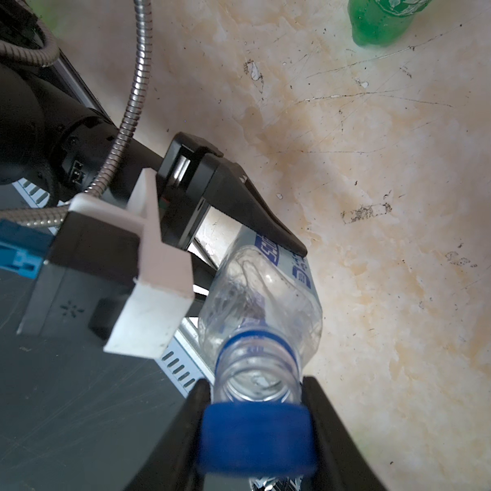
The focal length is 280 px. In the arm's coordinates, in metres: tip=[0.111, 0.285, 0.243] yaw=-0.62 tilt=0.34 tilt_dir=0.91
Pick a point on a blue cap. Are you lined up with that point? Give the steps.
Blue cap: at (255, 437)
Spot straight below the gripper: (259, 398)
Offset right in the picture: about -0.001 m
Offset up in the picture: about 0.012 m (as if seen from straight overhead; perspective puts the point's pixel below the landing spot)
Picture right, in the arm's axes = (cos(yaw), sin(yaw)) = (cos(-0.62), sin(-0.62)) = (0.814, -0.581)
Picture up, in the arm's axes = (-sin(yaw), cos(yaw)) = (0.581, 0.814)
Move = offset right * picture right + offset up * picture up = -0.001 * (0.814, -0.581) + 0.012 * (0.581, 0.814) = (0.006, 0.010) m
New position = tip + move = (0.111, 0.285) + (0.006, 0.010) = (0.117, 0.295) m
Length of the move = sqrt(0.006^2 + 0.010^2) = 0.012 m
Lined up (within 0.02 m)? 0.012 < 0.02, so yes
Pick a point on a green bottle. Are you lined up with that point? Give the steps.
Green bottle: at (381, 19)
Spot straight below the gripper: (259, 398)
Offset right in the picture: about 0.107 m
Offset up in the picture: about 0.210 m
Picture right, in the arm's axes = (cos(yaw), sin(yaw)) = (cos(-0.62), sin(-0.62)) = (0.814, -0.581)
Picture up, in the arm's axes = (-sin(yaw), cos(yaw)) = (0.581, 0.814)
Move = offset right * picture right + offset up * picture up = 0.107 * (0.814, -0.581) + 0.210 * (0.581, 0.814) = (0.209, 0.109) m
New position = tip + move = (0.111, 0.285) + (0.209, 0.109) = (0.320, 0.394) m
Length of the move = sqrt(0.209^2 + 0.109^2) = 0.236 m
Lined up (within 0.02 m)? 0.236 >= 0.02, so no
